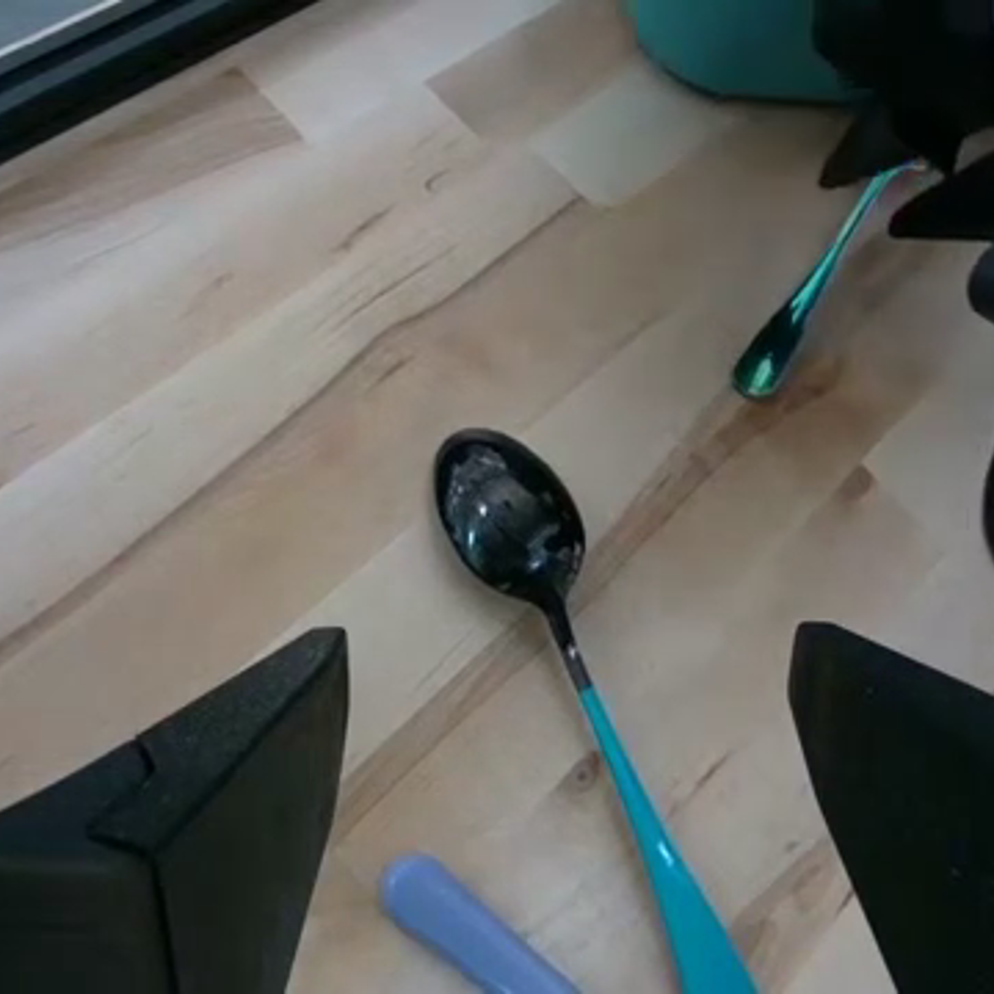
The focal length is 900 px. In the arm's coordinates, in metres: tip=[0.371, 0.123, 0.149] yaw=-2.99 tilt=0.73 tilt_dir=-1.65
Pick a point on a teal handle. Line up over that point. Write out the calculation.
Teal handle: pixel (653, 837)
Where the gripper would land: (419, 767)
Error right in the picture ≈ 0.069 m
Error up in the picture ≈ -0.020 m
Picture right, in the arm's axes = (cos(yaw), sin(yaw)) = (cos(-2.99), sin(-2.99)) = (-0.989, -0.151)
Picture up, in the arm's axes = (-sin(yaw), cos(yaw)) = (0.151, -0.989)
Move = error right * picture right + error up * picture up = 0.069 * (-0.989, -0.151) + (-0.020) * (0.151, -0.989) = (-0.071, 0.009) m
Goal = tip + move = (0.371, 0.123) + (-0.071, 0.009) = (0.300, 0.132) m
Length of the move = sqrt((-0.071)^2 + 0.009^2) = 0.072 m
Already lined up (within 0.02 m)? 0.072 >= 0.02, so no
